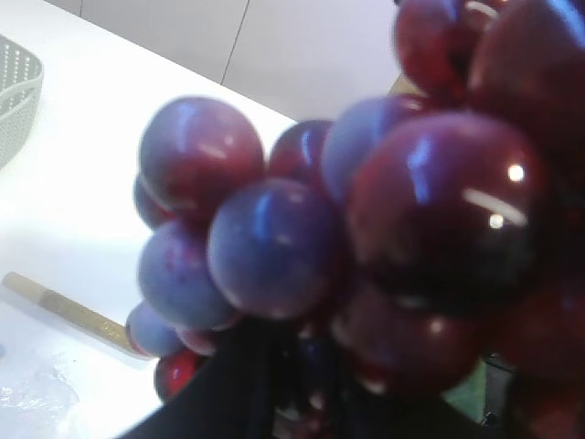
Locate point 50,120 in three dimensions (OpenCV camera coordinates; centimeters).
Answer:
(-26.1, -9.0, 48.9)

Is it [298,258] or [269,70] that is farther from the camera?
[269,70]

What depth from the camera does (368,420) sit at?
65mm

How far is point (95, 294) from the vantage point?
0.372m

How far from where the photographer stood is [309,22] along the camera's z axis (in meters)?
0.804

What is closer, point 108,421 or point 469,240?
point 469,240

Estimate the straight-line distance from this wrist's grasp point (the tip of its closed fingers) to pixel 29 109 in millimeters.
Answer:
377

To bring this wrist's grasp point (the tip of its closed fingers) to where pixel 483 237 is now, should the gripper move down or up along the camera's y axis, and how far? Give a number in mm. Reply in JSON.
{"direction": "up", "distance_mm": 27}

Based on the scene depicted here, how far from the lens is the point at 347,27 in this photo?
2.609 ft

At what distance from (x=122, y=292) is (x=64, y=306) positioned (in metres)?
0.047

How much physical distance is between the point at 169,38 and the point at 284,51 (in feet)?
0.739

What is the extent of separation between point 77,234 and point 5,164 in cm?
9.8

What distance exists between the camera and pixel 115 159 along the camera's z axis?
0.487 metres

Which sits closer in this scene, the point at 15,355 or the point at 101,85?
the point at 15,355

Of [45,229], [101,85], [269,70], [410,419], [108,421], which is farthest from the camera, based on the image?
[269,70]

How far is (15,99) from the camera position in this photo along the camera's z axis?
366 mm

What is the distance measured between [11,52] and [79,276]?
207mm

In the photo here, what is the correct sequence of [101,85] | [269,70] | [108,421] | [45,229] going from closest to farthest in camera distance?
1. [108,421]
2. [45,229]
3. [101,85]
4. [269,70]

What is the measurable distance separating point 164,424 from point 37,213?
15.69 inches

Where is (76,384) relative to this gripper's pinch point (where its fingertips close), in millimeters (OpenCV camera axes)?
(-155, 95, 198)

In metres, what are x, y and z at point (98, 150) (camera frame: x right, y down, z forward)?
(-0.209, -0.058, 0.486)

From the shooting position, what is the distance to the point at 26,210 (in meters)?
0.400

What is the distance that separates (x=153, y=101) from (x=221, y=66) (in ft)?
1.071

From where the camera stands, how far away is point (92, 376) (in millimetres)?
327

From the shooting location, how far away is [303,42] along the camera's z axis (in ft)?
2.695

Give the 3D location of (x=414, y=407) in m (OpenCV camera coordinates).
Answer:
(0.018, 0.031, 0.069)

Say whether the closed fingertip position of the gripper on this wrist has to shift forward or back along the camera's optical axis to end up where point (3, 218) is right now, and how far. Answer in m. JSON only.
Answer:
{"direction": "forward", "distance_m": 0.266}
